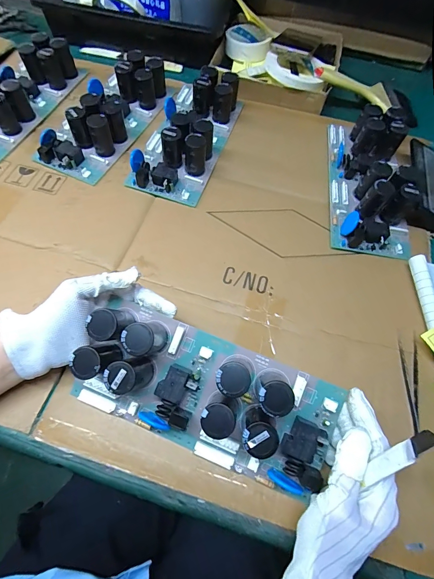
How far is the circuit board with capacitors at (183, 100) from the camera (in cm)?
48.9
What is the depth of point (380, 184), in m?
0.436
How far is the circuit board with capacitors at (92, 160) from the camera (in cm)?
49.8
